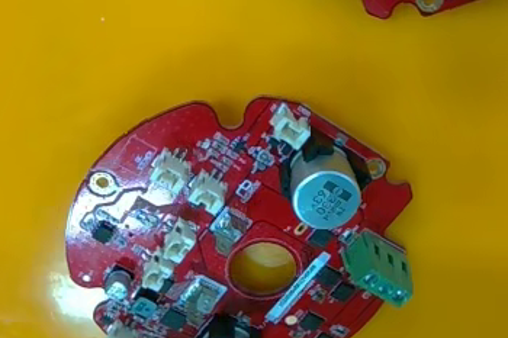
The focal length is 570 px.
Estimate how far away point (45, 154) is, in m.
0.16
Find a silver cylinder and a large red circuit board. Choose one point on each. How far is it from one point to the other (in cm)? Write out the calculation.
Silver cylinder: at (322, 192), depth ≈ 13.1 cm
Large red circuit board: at (116, 212), depth ≈ 15.3 cm
Difference across the image ≈ 5.4 cm
Depth difference = 15.3 − 13.1 = 2.2 cm
Total distance = √(difference across the image² + depth difference²) = √(5.4² + 2.2²) = 5.8 cm
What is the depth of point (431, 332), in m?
0.17
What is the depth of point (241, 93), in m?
0.15
